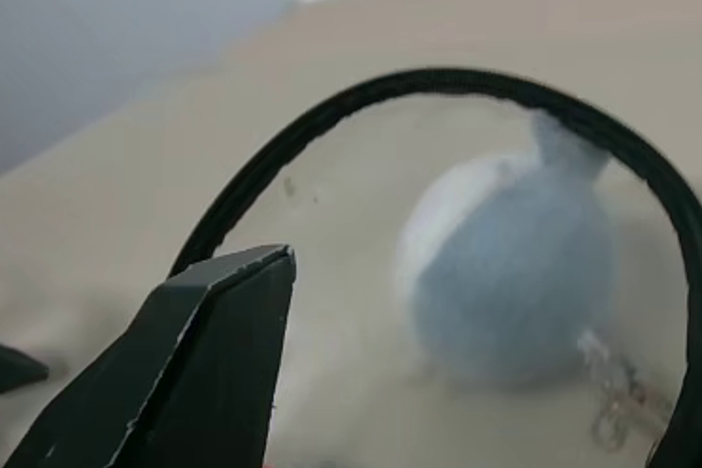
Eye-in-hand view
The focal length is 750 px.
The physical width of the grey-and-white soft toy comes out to 0.069 meters.
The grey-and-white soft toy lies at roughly 0.228 meters from the camera.
